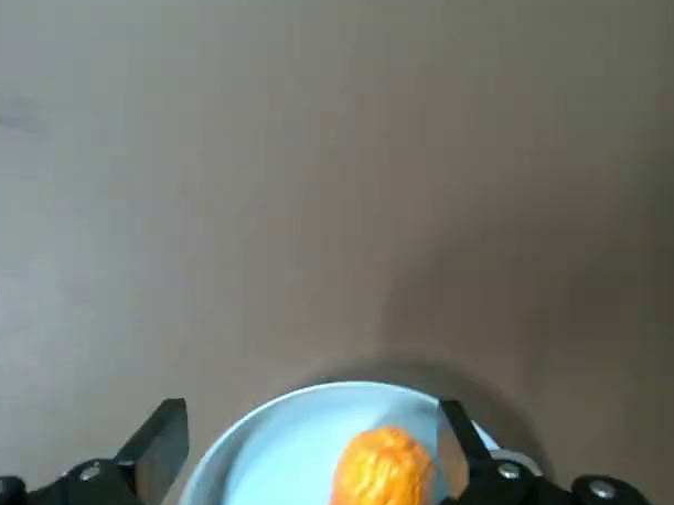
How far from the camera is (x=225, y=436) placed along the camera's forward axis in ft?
0.705

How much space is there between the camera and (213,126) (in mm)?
225

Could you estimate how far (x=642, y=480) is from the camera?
23.1 centimetres

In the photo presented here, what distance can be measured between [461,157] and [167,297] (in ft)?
0.571

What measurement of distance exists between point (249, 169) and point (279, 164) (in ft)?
0.052

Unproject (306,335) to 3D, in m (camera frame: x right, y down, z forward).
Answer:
(-0.017, 0.045, 0.231)

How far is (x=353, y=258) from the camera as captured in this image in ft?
0.746

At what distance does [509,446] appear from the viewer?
231mm

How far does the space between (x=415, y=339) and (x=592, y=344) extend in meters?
0.096

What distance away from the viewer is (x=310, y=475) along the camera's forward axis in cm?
23.2

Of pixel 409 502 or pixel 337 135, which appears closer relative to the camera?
pixel 409 502

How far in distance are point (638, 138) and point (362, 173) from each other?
14.5 cm

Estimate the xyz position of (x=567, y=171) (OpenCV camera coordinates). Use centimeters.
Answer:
(12.1, -4.2, 22.2)

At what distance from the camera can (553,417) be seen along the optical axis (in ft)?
0.754

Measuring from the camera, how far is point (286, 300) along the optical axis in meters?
0.230

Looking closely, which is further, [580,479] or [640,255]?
[640,255]

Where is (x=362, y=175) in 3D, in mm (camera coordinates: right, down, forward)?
(13, -40, 225)

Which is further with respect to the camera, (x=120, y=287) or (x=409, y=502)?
(x=120, y=287)

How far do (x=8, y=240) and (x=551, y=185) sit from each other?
0.961ft

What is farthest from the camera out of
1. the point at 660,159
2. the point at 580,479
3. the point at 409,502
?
the point at 660,159

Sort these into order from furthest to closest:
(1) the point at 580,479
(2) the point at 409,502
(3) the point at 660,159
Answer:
(3) the point at 660,159
(2) the point at 409,502
(1) the point at 580,479

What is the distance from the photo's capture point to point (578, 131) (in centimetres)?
22.1

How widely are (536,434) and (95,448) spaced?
0.245 m
